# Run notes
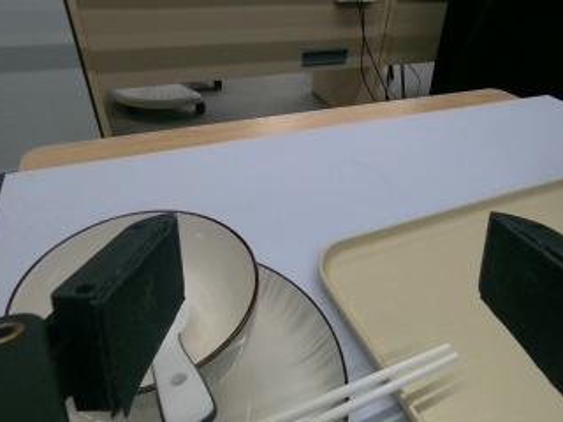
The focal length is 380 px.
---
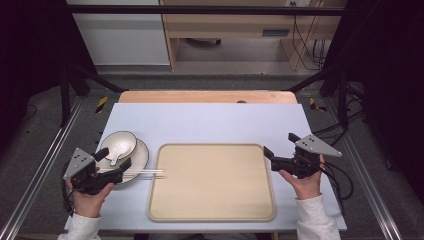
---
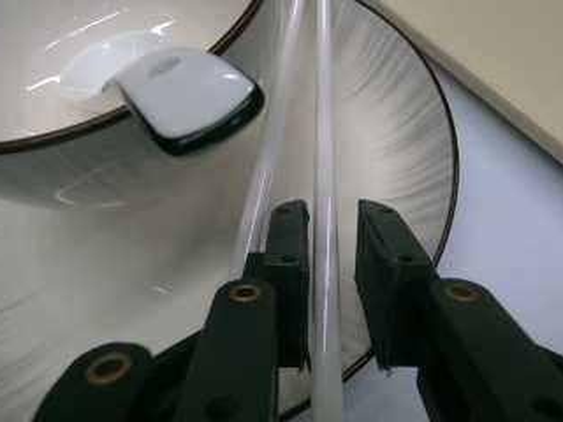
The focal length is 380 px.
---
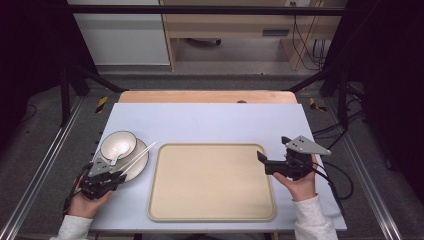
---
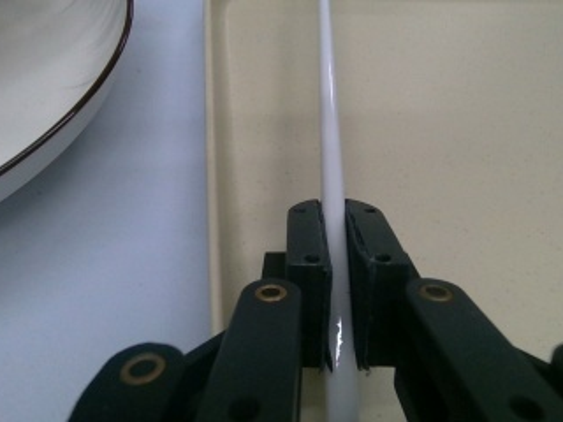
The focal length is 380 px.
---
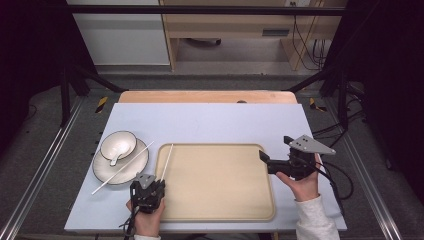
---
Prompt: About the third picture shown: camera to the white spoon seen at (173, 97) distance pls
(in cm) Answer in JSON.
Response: {"estimate_cm": 5.8}

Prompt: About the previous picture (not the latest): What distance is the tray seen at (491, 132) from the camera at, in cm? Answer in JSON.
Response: {"estimate_cm": 14.5}

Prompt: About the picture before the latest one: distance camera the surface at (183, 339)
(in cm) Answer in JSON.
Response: {"estimate_cm": 10.1}

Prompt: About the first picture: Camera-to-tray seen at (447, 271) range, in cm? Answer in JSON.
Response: {"estimate_cm": 29.7}

